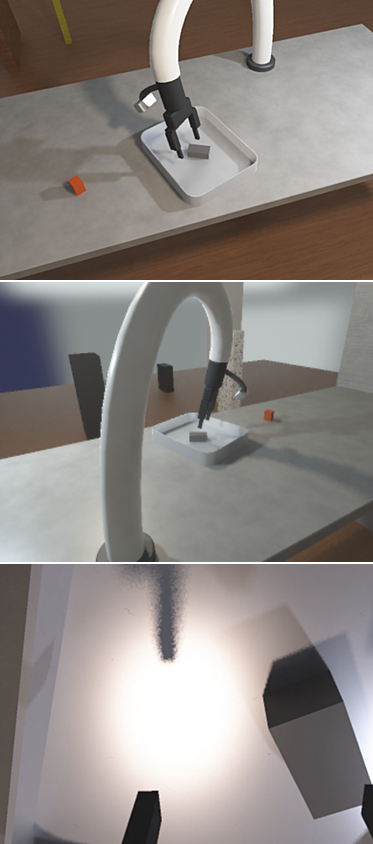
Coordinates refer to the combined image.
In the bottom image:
> Are the gripper and the block aligned to within 1.9 inches? Reply YES or NO.
YES
> How far off is the block from whoever took this picture? Round it.
In camera coordinates, the block has a depth of 6 inches.
